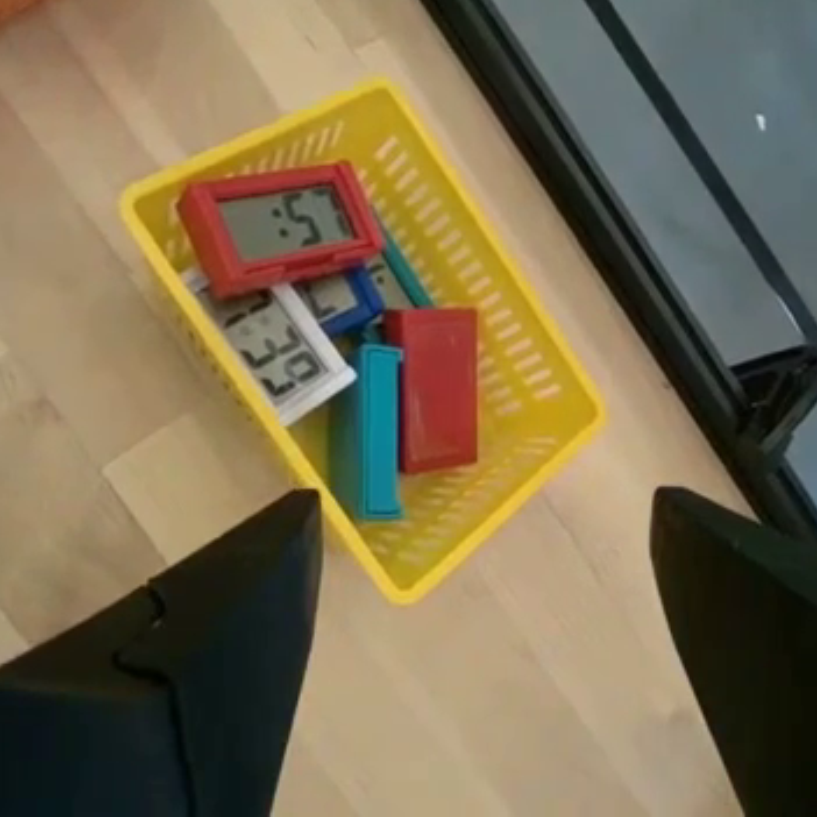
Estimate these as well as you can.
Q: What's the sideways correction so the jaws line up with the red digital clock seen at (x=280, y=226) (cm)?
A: Left by 5.8 cm
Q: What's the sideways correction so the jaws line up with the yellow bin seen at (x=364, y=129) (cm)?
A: Left by 3.4 cm
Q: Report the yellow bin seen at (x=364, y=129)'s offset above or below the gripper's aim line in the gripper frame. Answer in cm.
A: Up by 4.9 cm
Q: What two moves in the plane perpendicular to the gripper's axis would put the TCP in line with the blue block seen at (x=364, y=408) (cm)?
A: Left by 3.2 cm, down by 4.3 cm
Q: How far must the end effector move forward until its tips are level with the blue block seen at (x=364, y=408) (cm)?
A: About 15.1 cm
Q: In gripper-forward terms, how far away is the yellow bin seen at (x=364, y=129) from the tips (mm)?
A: About 204 mm
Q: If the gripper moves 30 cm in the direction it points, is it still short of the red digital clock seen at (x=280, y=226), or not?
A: Nope
